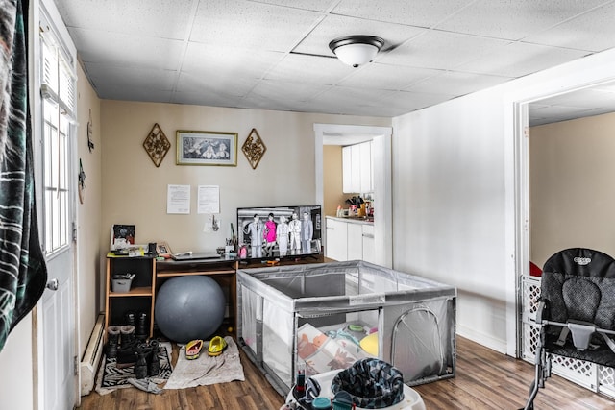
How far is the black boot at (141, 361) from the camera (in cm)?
334.0
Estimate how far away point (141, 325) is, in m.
4.184
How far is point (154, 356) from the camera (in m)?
3.420
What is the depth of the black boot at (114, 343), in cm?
385.0
